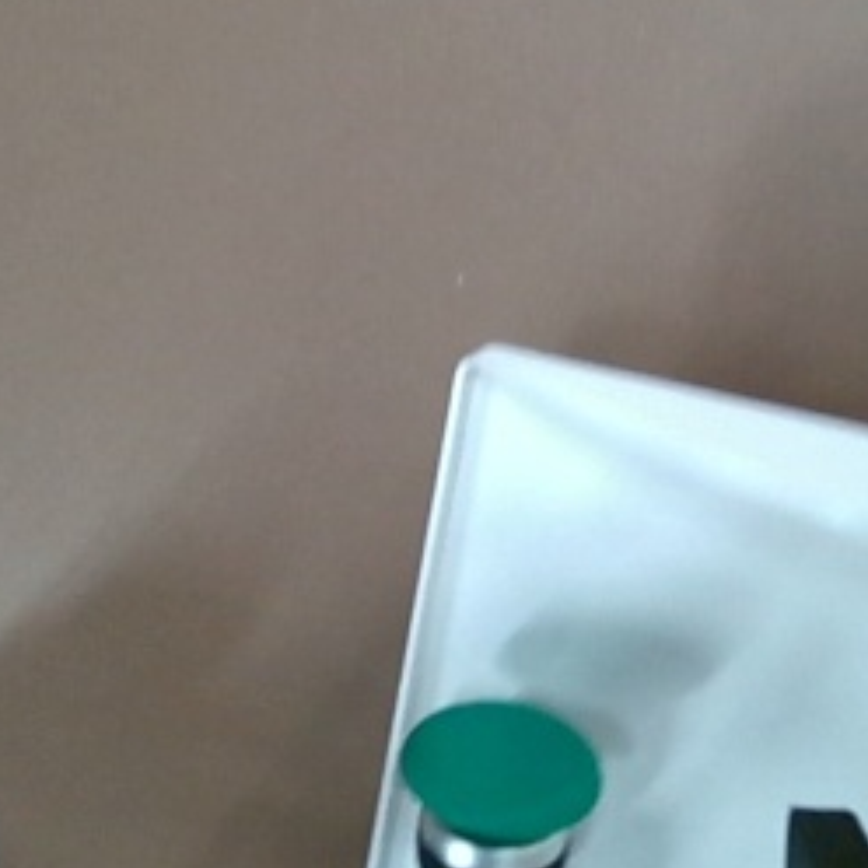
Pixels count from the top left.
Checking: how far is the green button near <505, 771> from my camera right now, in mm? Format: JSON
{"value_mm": 261}
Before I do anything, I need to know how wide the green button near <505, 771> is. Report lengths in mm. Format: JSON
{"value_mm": 38}
